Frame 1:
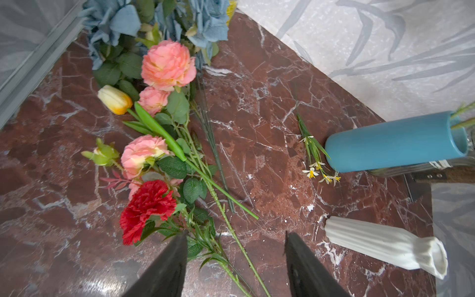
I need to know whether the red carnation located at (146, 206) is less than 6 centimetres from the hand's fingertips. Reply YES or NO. NO
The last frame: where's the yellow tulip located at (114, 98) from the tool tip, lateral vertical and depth Left by 18.4 centimetres, then up by 3.6 centimetres, then forward by 19.3 centimetres
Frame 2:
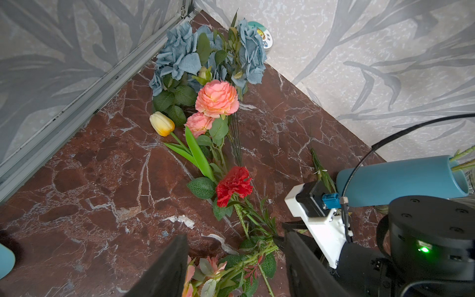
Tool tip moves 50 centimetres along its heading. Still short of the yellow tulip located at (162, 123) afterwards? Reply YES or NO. NO
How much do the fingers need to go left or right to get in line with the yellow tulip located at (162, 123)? Left by 13.3 centimetres
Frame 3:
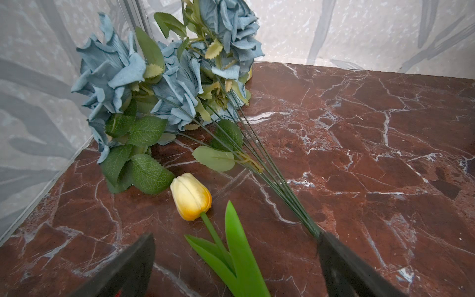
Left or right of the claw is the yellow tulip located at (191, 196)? Left
